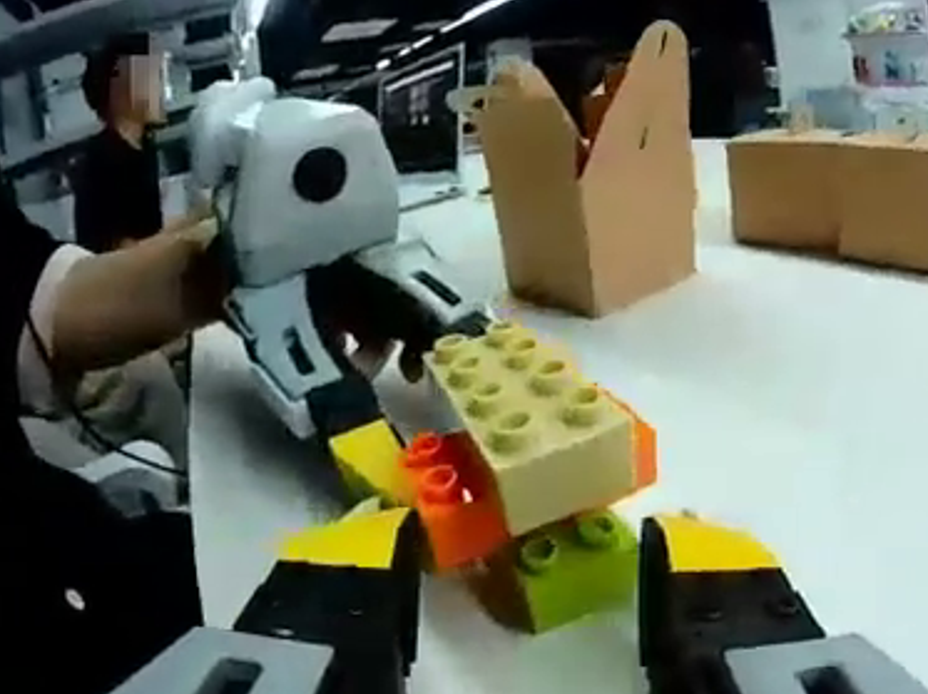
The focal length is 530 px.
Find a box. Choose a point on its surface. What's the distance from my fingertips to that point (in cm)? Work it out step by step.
Where the fingertips would meet: pixel (572, 485), depth: about 12.8 cm
Box: pixel (593, 212), depth: about 29.0 cm
Forward = object depth - fingertip depth = 29.0 - 12.8 = 16.2 cm
Right of the fingertips: about 2.5 cm
Down from the fingertips: about -8.8 cm
Total distance = sqrt(forward^2 + right^2 + down^2) = sqrt(16.2^2 + 2.5^2 + (-8.8)^2) = 18.6 cm
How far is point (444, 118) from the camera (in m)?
0.897
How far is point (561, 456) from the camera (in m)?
0.102
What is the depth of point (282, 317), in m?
0.194
